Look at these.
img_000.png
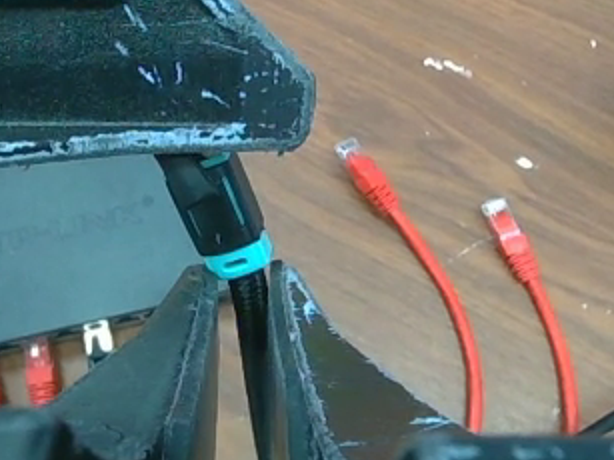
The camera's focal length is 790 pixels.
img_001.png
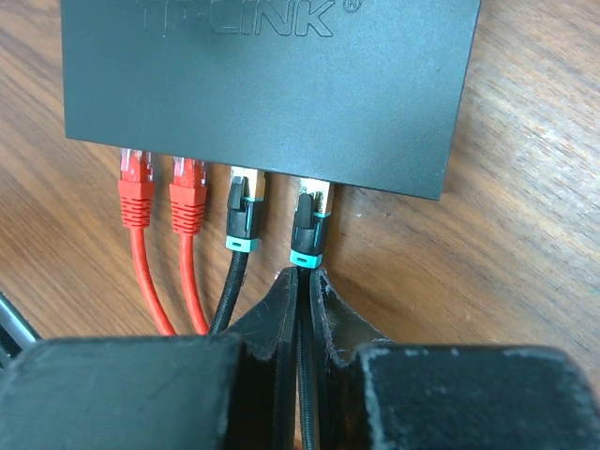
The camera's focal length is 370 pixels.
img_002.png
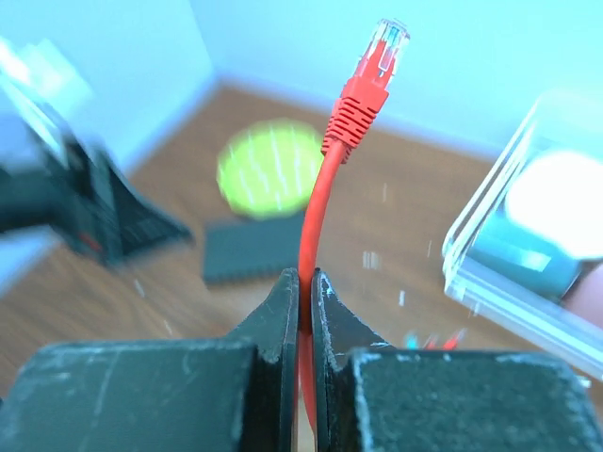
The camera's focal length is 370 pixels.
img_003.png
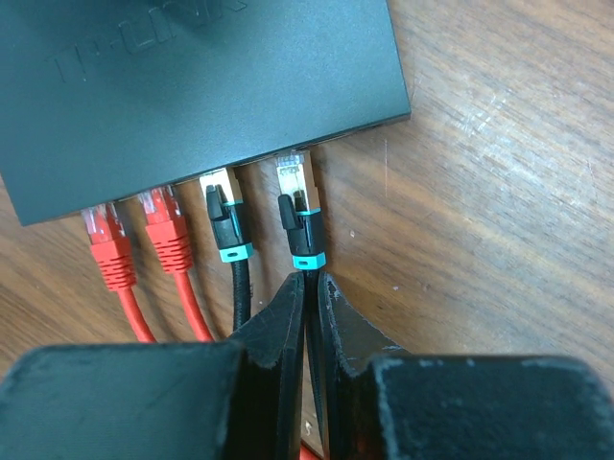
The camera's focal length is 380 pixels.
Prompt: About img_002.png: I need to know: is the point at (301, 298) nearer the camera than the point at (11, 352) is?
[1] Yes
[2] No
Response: 1

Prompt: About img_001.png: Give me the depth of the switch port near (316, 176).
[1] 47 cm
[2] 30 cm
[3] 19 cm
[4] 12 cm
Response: 4

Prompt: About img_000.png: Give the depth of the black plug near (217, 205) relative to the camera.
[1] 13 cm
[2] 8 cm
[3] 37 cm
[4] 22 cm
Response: 1

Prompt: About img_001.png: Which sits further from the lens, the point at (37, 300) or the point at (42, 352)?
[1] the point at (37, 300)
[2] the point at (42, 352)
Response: 1

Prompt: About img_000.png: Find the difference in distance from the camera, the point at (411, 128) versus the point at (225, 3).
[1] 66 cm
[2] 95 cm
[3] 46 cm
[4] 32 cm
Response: 4

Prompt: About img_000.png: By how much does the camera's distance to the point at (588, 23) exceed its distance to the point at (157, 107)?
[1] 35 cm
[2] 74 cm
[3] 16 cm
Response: 1

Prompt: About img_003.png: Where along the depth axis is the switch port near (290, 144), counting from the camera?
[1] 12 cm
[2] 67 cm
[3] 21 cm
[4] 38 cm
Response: 1

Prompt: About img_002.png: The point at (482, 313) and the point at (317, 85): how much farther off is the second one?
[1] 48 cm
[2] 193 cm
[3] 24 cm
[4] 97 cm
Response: 3

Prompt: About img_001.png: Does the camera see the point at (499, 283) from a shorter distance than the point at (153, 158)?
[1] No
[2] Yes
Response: 2

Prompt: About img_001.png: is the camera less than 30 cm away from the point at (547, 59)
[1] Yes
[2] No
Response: 1

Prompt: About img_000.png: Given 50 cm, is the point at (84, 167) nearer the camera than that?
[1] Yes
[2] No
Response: 1

